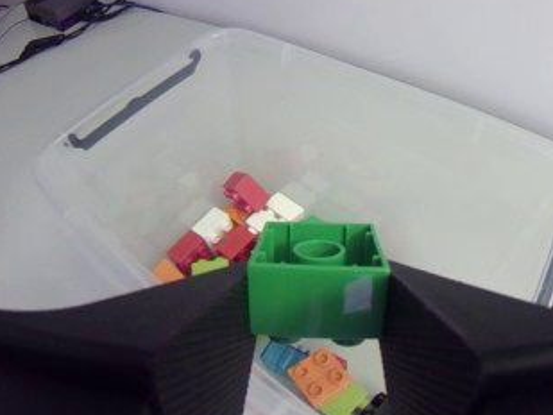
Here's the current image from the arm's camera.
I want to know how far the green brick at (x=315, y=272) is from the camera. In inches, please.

About 3.6 inches.

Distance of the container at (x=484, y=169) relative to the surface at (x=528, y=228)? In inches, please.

The distance is about 1.8 inches.

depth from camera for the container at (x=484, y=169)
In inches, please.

About 8.5 inches.

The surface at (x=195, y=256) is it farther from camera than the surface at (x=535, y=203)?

Yes.

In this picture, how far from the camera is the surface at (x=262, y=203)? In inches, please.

I'd estimate 14.2 inches.

